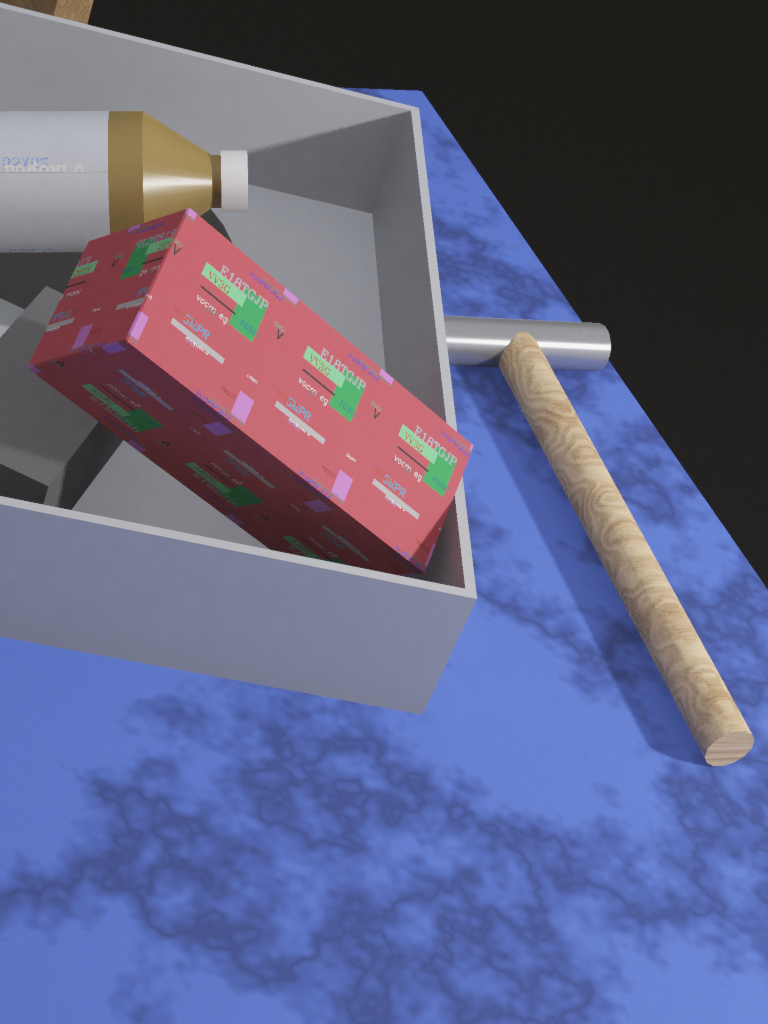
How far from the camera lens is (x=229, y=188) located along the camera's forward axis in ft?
3.681

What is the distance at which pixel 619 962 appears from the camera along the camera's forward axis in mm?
967

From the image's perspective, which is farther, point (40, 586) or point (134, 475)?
point (134, 475)

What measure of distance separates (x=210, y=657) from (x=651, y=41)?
2.698 metres

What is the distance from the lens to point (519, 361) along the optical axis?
1235 mm

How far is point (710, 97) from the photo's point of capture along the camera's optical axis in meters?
3.465

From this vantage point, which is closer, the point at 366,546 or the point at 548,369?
the point at 366,546

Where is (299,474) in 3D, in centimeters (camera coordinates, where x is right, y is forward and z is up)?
(-3.6, 98.2, 1.6)

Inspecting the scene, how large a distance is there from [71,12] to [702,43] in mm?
1512

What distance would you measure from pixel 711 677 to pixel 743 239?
2.171 m

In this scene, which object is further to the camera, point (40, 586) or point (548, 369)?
point (548, 369)

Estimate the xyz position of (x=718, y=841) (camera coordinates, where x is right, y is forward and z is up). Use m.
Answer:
(0.151, 1.040, -0.149)

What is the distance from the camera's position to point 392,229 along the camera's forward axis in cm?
127.4

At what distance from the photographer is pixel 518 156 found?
10.348 ft

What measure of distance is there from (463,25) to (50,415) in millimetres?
2473

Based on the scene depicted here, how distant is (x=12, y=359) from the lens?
41.13 inches

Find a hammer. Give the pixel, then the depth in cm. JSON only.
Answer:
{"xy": [604, 508], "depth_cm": 115.9}

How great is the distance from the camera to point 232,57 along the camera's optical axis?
3.111m
